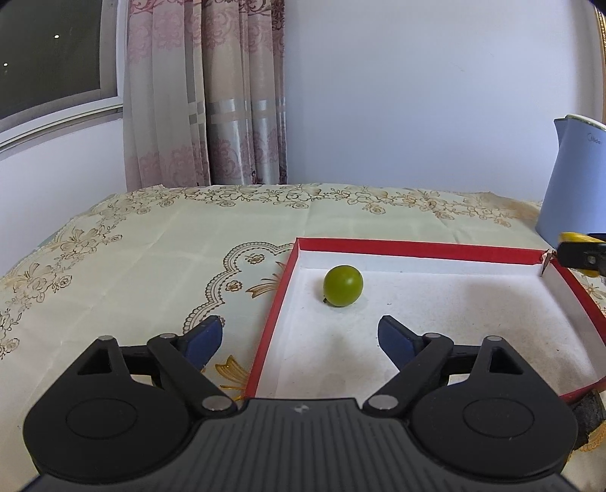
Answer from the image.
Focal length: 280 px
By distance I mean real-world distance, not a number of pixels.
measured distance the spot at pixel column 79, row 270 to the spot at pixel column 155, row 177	492 mm
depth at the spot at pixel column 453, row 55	709 mm
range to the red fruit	No red fruit visible
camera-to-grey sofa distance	Not in this picture
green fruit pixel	column 342, row 286
